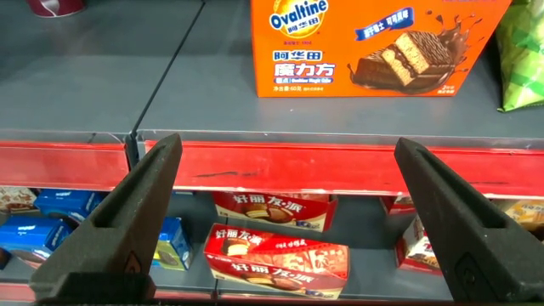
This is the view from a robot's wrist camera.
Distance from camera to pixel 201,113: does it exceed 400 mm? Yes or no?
no

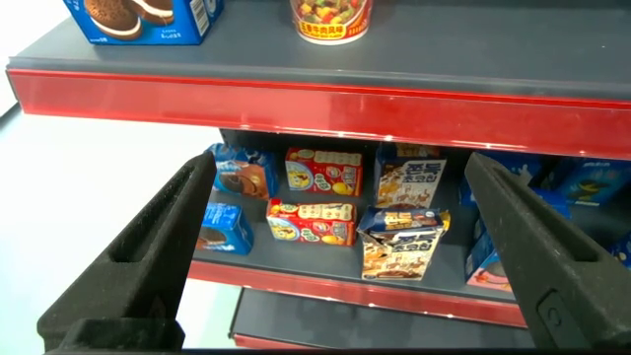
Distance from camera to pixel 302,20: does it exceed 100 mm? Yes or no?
yes

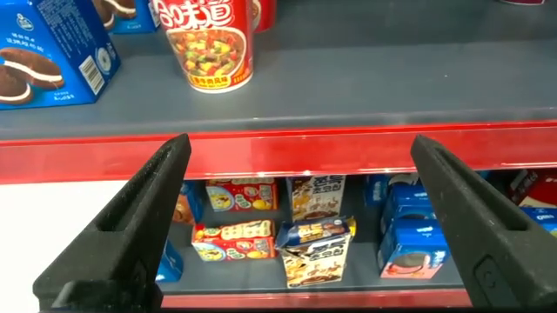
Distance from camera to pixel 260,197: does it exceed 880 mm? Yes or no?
no

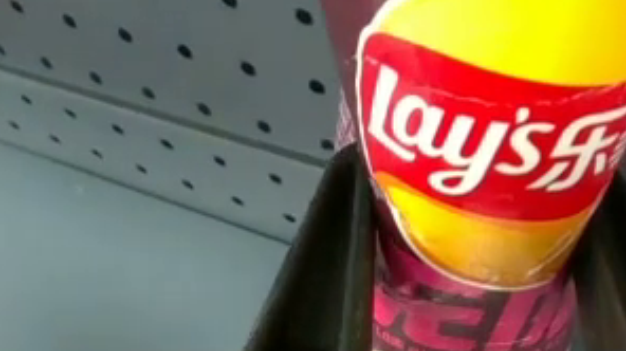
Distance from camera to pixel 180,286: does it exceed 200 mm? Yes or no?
yes

